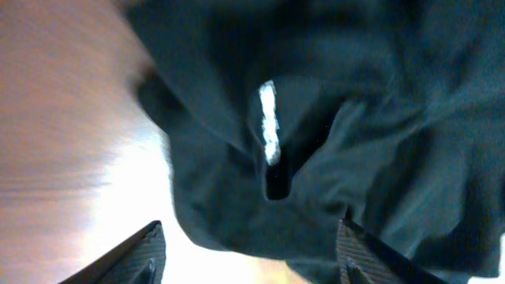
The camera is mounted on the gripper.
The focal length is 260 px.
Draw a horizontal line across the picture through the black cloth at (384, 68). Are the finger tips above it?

No

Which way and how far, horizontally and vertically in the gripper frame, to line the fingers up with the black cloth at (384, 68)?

7.0 centimeters to the right and 4.8 centimeters up

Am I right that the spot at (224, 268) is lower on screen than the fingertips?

Yes

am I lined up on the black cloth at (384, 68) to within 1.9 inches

No

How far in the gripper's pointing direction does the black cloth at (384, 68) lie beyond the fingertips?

6.7 centimeters

